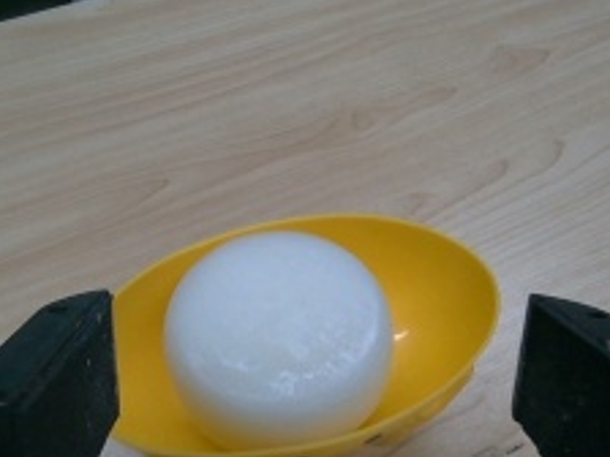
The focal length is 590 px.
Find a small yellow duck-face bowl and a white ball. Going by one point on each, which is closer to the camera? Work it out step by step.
Small yellow duck-face bowl: at (437, 281), depth ~ 19.4 cm
White ball: at (276, 314), depth ~ 16.2 cm
Depths: 16.2 < 19.4
Answer: white ball
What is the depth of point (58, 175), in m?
0.285
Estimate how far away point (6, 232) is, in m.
0.266
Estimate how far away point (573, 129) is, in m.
0.298
